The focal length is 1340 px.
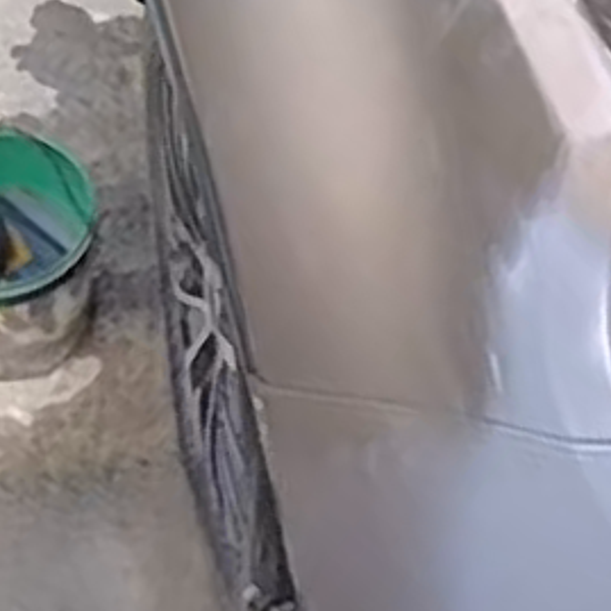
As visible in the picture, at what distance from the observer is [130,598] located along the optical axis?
1456 mm

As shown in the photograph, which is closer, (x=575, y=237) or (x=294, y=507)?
(x=575, y=237)

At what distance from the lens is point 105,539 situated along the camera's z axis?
4.881 feet

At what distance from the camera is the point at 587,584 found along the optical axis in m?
0.786

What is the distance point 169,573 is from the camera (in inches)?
57.70

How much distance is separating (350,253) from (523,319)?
0.453 ft

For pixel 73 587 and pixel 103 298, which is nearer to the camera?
pixel 73 587

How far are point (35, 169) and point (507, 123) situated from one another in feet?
2.960

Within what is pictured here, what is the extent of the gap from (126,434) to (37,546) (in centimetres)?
15.8

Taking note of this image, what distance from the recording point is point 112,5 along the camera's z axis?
1.855 meters

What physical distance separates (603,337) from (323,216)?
214 mm

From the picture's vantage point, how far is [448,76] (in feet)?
2.425

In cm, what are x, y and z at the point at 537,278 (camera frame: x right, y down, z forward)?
(12.0, -1.5, 70.5)

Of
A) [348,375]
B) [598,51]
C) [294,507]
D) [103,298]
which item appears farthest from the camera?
[103,298]

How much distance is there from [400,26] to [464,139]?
87 millimetres

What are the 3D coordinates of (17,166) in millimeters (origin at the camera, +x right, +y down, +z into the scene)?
(-327, -156, 1499)

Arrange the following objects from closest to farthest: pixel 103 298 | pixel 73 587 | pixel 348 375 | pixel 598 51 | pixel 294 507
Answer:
1. pixel 598 51
2. pixel 348 375
3. pixel 294 507
4. pixel 73 587
5. pixel 103 298

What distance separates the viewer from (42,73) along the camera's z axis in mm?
1825

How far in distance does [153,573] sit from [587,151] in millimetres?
923

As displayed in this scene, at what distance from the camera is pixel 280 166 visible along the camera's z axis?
2.819ft

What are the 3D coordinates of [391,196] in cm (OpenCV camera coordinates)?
(5.1, -6.4, 78.8)

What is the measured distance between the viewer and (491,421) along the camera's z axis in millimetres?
751

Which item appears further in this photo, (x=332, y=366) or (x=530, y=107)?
(x=332, y=366)
